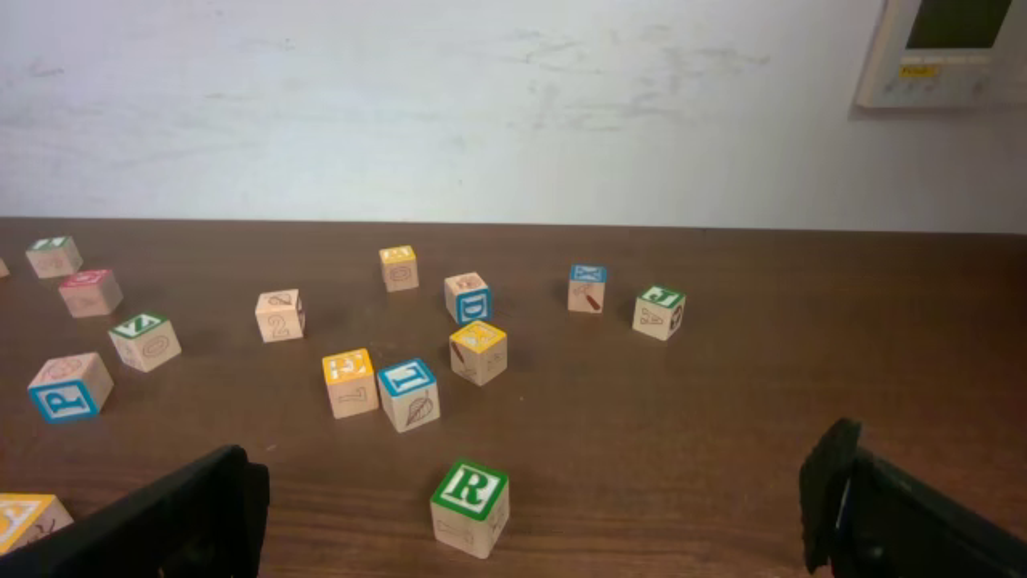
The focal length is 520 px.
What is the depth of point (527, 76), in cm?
54.2
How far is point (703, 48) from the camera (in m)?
0.52
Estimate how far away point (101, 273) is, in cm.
45.7
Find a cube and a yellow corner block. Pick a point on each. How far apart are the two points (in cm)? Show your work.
Cube: at (145, 337), depth ~ 38.2 cm
Yellow corner block: at (347, 366), depth ~ 34.5 cm
Gap across the image ~ 16.3 cm
Depth gap = 38.2 - 34.5 = 3.7 cm
Total distance = sqrt(gap across the image**2 + depth gap**2) = sqrt(16.3**2 + 3.7**2) = 16.7 cm
